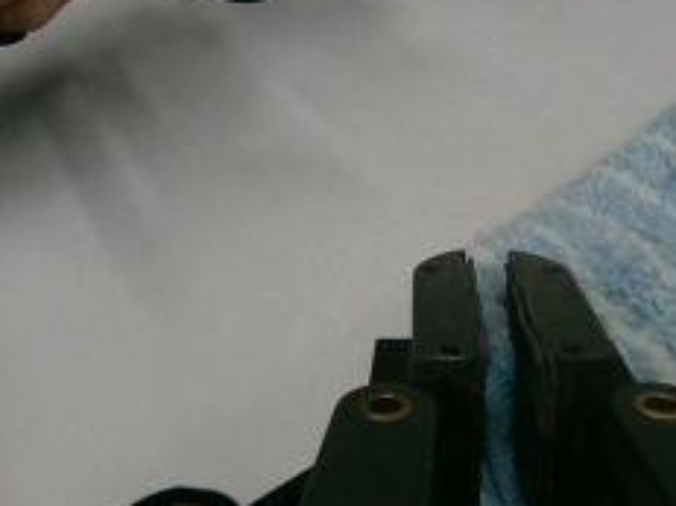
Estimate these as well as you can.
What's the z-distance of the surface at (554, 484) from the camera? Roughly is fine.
67 millimeters
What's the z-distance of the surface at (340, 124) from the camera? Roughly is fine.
208 millimeters
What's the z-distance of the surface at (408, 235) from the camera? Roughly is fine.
170 millimeters
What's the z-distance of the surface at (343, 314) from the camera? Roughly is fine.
161 millimeters
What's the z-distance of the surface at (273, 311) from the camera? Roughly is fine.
170 millimeters
